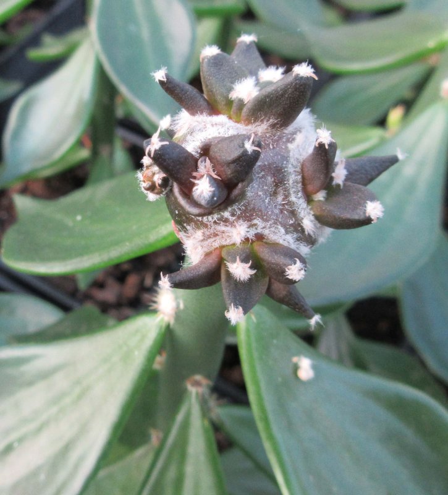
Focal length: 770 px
Distance of the succulent rosette at column 253, row 178 from the lens in cm? Digits only. 11.5
Distance of the white woolly center at column 240, row 270 from the lens in cm? Digits only. 11.3
Distance of the white wool tuft at column 245, row 90 from the lens in cm? Digits only. 11.8
